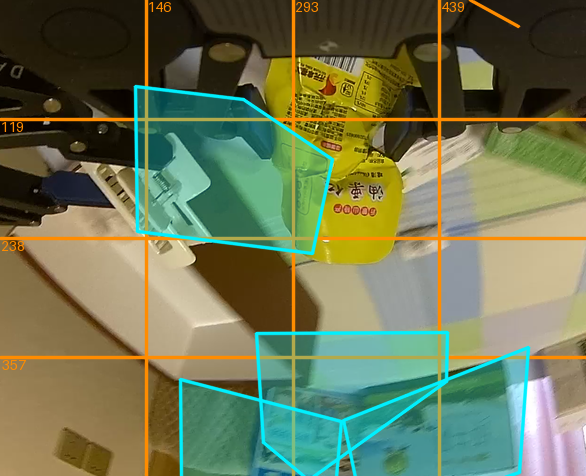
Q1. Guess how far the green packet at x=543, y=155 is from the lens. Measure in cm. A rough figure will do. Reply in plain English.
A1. Roughly 21 centimeters from the viewpoint.

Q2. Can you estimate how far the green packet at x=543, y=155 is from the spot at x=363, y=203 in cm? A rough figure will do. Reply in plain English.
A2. It's about 18 centimeters.

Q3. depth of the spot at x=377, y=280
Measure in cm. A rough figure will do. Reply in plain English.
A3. 42 centimeters, roughly.

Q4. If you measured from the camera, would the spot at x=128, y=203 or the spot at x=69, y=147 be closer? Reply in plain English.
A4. The spot at x=69, y=147, by the look of it.

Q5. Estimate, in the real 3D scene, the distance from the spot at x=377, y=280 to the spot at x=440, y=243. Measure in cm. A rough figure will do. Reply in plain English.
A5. About 11 centimeters apart.

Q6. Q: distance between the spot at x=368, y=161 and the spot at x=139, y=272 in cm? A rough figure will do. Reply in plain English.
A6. approx 46 centimeters

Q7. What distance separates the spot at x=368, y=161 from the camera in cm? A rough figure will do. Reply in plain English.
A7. I'd estimate 14 centimeters.

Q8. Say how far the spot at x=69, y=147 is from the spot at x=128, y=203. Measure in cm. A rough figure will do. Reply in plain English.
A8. It comes to 6 centimeters.

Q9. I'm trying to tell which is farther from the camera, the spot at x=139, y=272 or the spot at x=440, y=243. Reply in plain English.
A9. Looks like the spot at x=139, y=272.

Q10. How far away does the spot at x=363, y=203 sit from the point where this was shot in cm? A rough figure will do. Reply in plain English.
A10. Maybe 14 centimeters.

